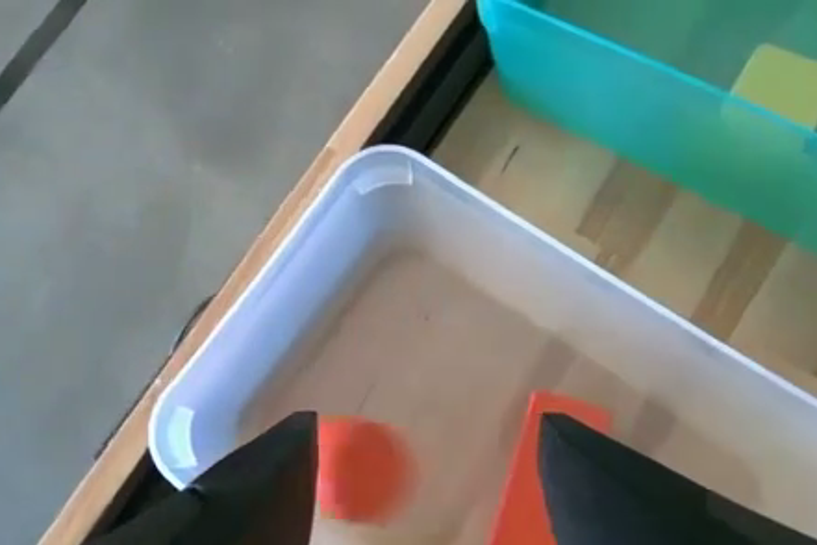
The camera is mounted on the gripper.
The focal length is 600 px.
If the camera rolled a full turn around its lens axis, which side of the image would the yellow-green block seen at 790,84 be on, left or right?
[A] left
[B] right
[B]

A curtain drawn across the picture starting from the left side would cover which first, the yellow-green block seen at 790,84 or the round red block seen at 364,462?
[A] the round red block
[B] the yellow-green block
[A]

